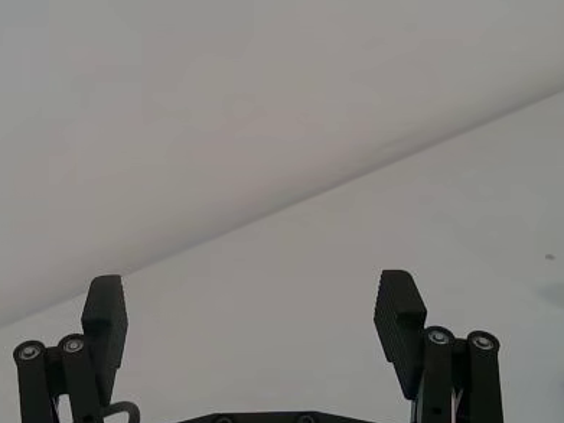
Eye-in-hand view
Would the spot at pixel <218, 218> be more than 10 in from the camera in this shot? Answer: yes
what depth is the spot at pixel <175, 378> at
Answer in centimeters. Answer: approximately 37.9 cm
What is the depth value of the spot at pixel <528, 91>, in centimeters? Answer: approximately 63.2 cm
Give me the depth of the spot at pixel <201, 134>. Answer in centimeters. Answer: approximately 45.9 cm
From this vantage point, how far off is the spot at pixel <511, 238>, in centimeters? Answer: approximately 44.7 cm
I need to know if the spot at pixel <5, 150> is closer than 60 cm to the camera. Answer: yes
